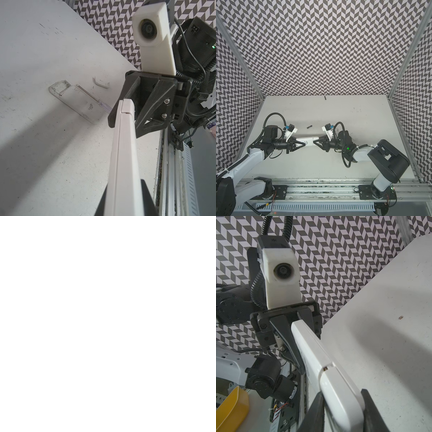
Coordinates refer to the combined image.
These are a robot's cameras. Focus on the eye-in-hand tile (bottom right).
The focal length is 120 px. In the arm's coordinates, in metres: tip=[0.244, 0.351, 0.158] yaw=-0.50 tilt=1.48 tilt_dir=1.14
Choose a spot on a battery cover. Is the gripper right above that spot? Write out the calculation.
Battery cover: at (338, 390)
Where the gripper would land: (337, 399)
Offset right in the picture ≈ 0.015 m
Offset up in the picture ≈ -0.008 m (measured in the arm's xy plane; from this camera angle, the point appears above the landing spot)
Picture right, in the arm's axes = (cos(yaw), sin(yaw)) = (cos(-0.50), sin(-0.50)) = (0.878, -0.479)
Picture up, in the arm's axes = (-sin(yaw), cos(yaw)) = (0.479, 0.878)
Move = offset right × picture right + offset up × picture up = 0.015 × (0.878, -0.479) + (-0.008) × (0.479, 0.878) = (0.009, -0.014) m
New position = tip + move = (0.244, 0.351) + (0.009, -0.014) = (0.253, 0.337) m
Distance to move = √(0.009² + (-0.014)²) = 0.017 m
Lined up (within 0.02 m)? 0.017 < 0.02, so yes
